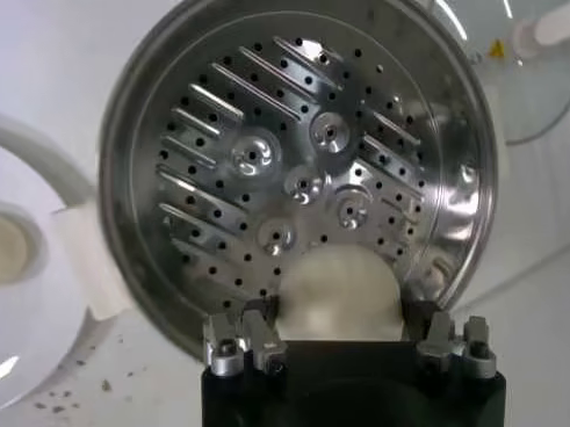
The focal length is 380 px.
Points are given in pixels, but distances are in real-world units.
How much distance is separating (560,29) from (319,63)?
36.8 cm

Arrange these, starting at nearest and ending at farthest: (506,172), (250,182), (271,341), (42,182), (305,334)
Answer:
(271,341) < (305,334) < (250,182) < (42,182) < (506,172)

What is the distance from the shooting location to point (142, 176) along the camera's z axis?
0.997 feet

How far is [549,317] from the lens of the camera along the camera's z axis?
48.9 centimetres

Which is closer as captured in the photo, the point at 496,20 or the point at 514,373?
the point at 514,373

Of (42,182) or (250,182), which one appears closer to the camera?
(250,182)

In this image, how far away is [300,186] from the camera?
342mm

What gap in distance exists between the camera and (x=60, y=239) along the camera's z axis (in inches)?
10.78

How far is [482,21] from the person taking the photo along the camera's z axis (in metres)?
0.50

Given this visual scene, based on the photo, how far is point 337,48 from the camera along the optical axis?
32.8cm

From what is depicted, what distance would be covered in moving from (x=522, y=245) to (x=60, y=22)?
0.69 metres

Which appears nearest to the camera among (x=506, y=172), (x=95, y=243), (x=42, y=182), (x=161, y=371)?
(x=95, y=243)

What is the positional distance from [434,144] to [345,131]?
0.09 meters

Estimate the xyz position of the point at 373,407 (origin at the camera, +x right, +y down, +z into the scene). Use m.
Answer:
(0.029, 0.064, 0.122)

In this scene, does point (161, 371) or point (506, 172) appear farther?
point (506, 172)

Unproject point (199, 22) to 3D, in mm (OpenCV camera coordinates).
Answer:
(-58, -130, 265)

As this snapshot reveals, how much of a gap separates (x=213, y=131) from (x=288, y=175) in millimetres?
73

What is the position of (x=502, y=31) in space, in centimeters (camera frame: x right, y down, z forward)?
(30.8, -25.8, 50.8)

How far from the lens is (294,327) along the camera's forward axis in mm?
217

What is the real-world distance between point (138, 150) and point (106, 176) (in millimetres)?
53

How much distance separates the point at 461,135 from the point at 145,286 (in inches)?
11.10

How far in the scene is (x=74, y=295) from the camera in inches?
17.20

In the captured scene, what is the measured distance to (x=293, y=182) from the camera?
341mm
